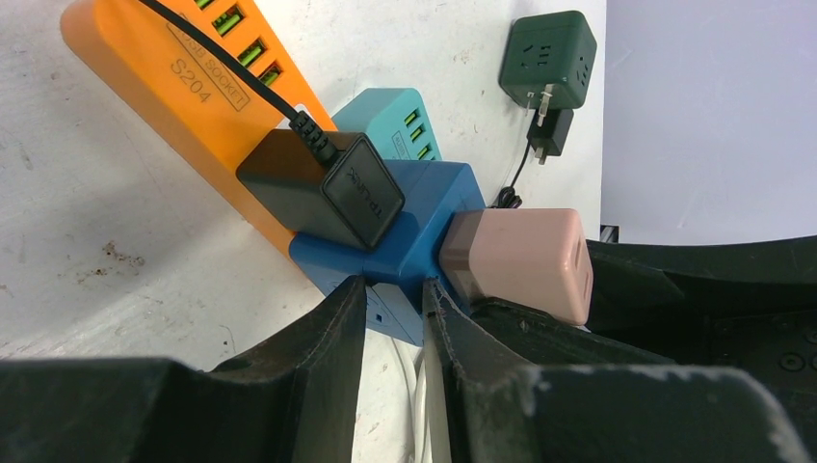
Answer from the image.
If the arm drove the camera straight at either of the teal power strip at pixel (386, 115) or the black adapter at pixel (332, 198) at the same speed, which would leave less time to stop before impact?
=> The black adapter
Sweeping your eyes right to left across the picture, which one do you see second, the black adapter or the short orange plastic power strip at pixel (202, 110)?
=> The short orange plastic power strip
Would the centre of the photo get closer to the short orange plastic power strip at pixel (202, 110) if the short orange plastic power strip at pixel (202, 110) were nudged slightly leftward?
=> No
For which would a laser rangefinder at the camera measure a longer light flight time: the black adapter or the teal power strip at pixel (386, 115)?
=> The teal power strip
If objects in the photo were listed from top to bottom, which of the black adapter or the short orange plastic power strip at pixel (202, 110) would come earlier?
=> The short orange plastic power strip
